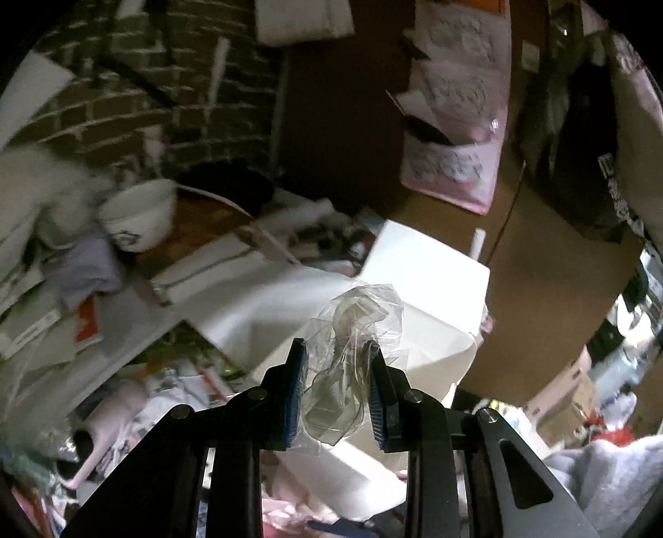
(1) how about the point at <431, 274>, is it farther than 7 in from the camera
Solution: yes
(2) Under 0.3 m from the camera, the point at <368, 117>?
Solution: no
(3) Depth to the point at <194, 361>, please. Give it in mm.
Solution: 303 mm
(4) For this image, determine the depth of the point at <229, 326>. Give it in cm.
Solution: 20.6 cm
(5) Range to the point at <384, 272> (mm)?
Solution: 259 mm
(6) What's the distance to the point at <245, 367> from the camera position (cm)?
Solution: 17.7 cm
